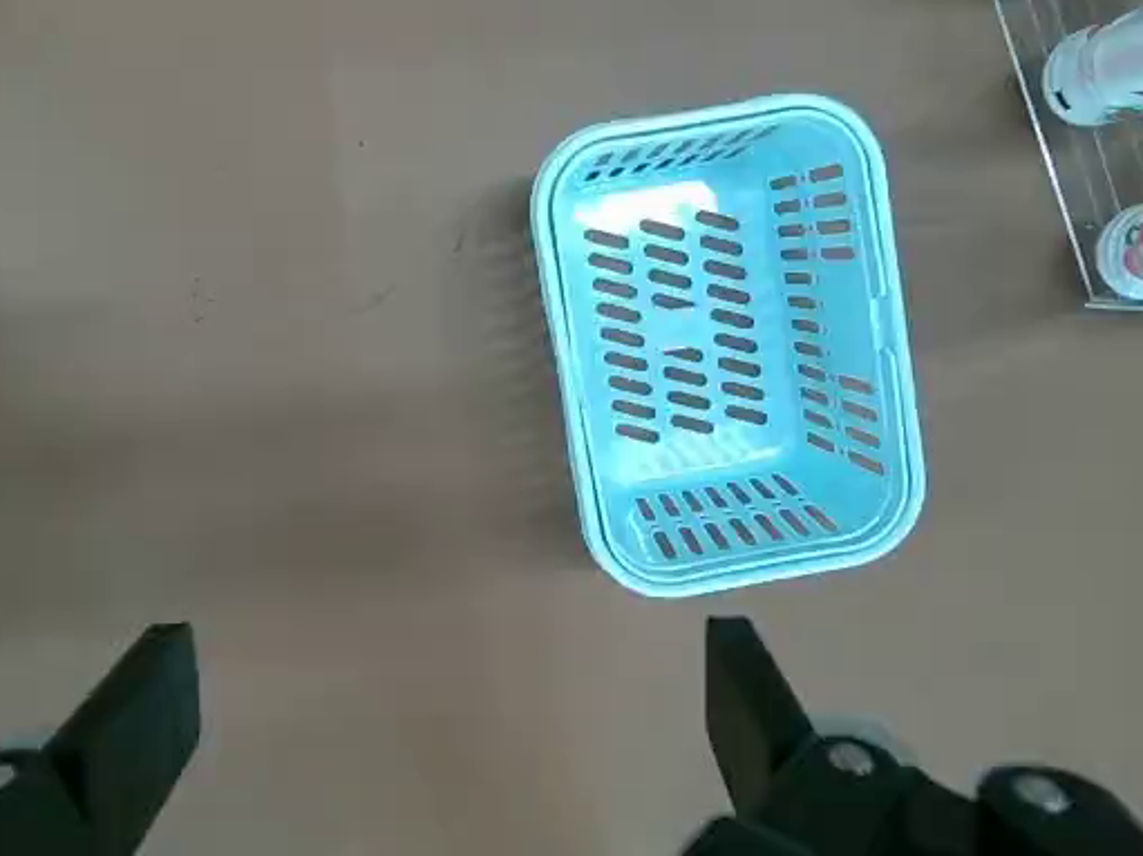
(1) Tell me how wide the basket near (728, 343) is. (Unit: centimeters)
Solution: Looks like 20.0 centimeters.
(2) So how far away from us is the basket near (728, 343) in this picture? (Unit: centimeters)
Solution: It's roughly 63.9 centimeters from the lens.
